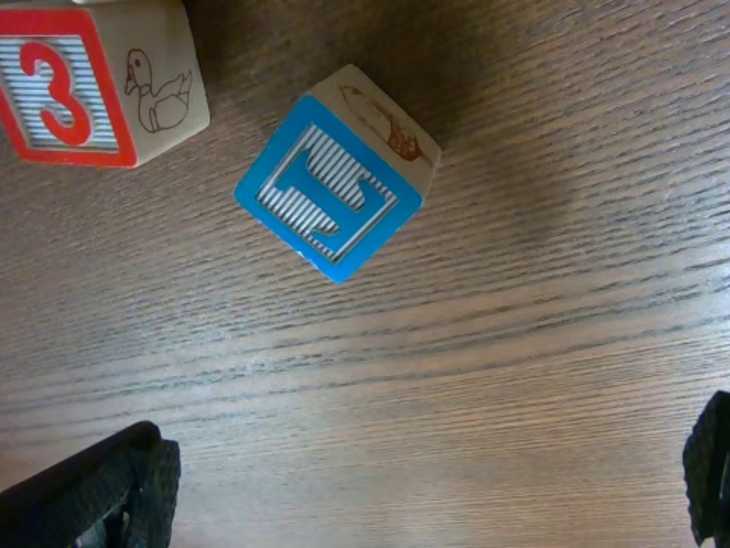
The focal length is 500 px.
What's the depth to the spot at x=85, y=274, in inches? It's about 6.9 in away.
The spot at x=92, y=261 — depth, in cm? Around 17.2 cm.
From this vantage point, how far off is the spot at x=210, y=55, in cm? Its depth is about 12.2 cm.
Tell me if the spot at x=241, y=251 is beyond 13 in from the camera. no
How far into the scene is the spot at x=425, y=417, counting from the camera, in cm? 17.3 cm, roughly.
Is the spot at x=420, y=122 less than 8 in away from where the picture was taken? yes
